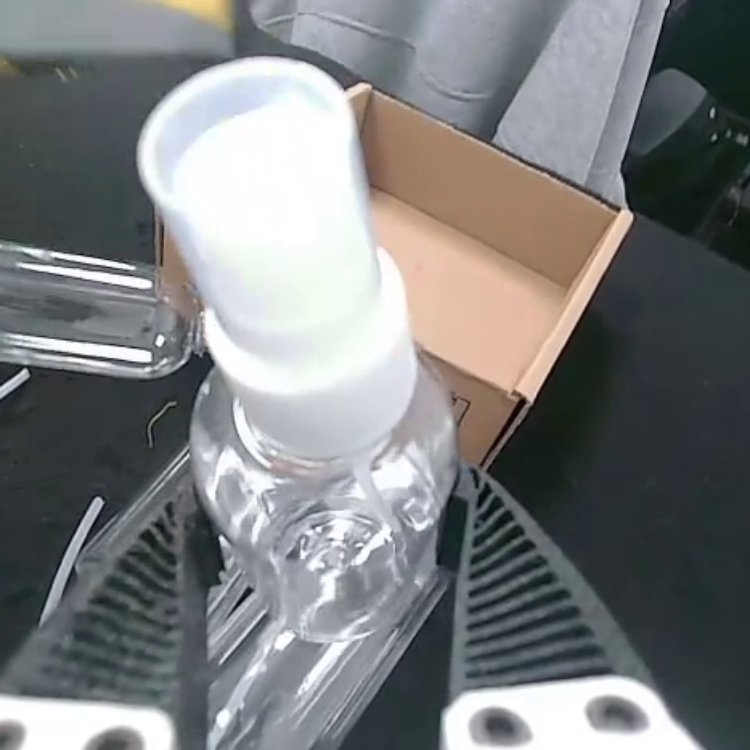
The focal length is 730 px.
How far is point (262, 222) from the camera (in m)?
0.07
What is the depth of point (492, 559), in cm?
10.4
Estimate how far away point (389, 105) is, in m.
0.37
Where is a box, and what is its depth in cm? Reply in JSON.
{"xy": [503, 251], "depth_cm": 38.2}
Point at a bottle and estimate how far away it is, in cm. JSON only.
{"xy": [0, 301], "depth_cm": 25.5}
